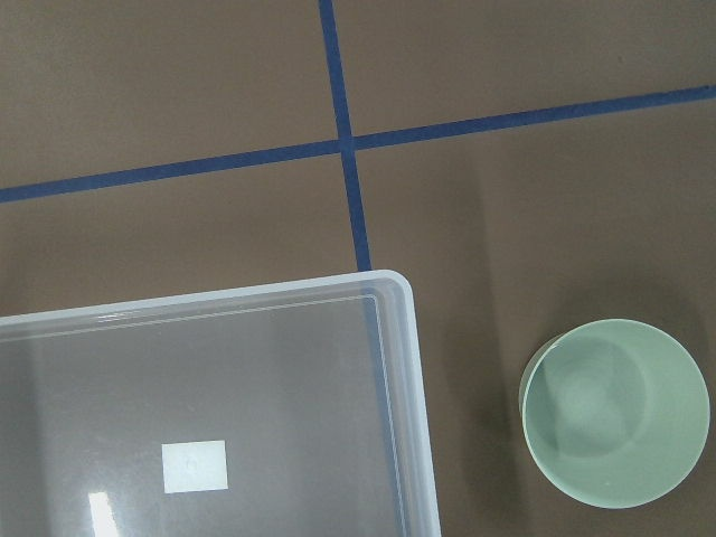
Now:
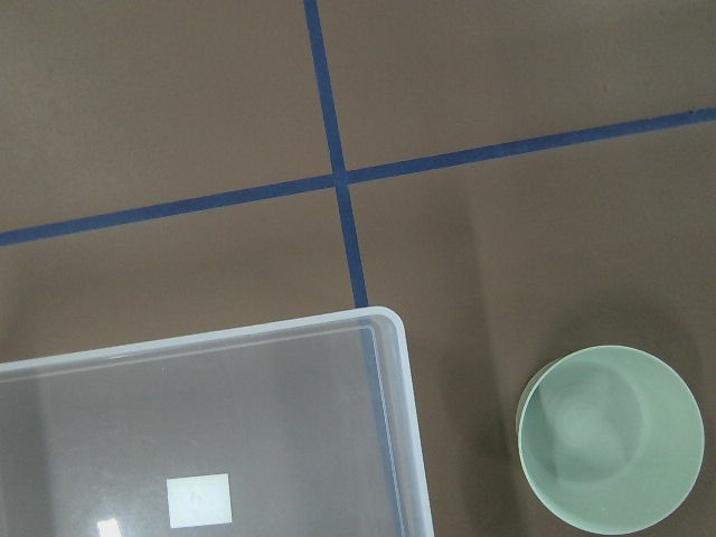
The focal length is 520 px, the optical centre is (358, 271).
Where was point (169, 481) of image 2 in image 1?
[164, 446]
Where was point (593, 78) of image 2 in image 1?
[608, 47]
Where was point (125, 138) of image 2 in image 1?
[125, 95]
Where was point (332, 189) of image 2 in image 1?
[338, 155]
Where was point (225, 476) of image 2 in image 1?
[222, 442]
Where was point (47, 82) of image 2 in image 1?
[45, 35]
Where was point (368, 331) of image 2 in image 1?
[371, 300]
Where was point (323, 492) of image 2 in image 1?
[321, 462]
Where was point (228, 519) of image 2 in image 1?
[224, 485]
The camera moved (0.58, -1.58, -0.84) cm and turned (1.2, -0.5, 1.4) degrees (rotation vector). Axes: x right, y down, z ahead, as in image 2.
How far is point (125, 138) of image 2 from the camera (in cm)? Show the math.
Same point in image 1: (125, 95)
Lens distortion: small
Corrected for the turn = (125, 95) rotated by (-1.2, 0.5, -1.4) degrees = (128, 113)
Parallax in y = 113 − 138 = -25 px
Pixels from centre = 113 − 271 = -158 px
Depth = (focal length × move down − pixels from centre × move ahead) ÷ parallax = (520 × (-1.58) − (-158) × (-0.84)) ÷ (-25) = (-821.6 − 132.72) ÷ (-25) = -954.32 ÷ (-25) = 38.2 cm
